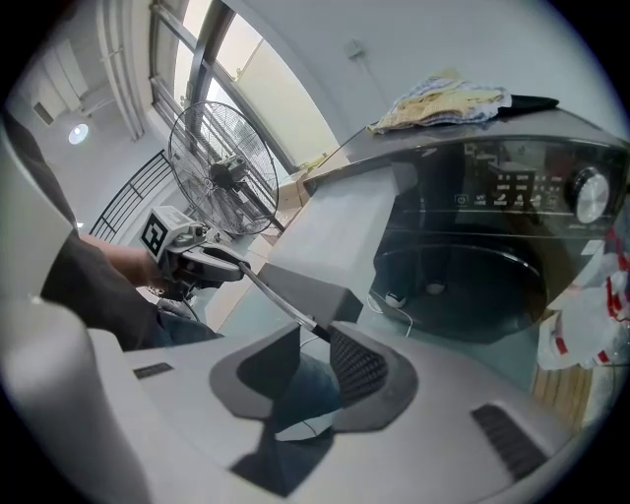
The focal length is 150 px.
Q: Compare the depth of the spot at 210,295 and the spot at 247,291; which is closer to the camera?
A: the spot at 247,291
Q: Taking depth into account, what's the distance between the spot at 197,226 and the spot at 201,302?
A: 340 cm
Q: Quick check: how far is the spot at 210,295 from the spot at 313,160?
A: 298 cm
Q: What's the z-distance of the spot at 273,114 from the camera?
A: 120 cm
Q: Camera-to-spot at 201,302 range?
A: 257 cm
Q: Depth estimate for the spot at 197,226, please.
A: 23 cm
Q: Which object lies further away from the lens, the spot at 372,155 or the spot at 313,160?
A: the spot at 313,160
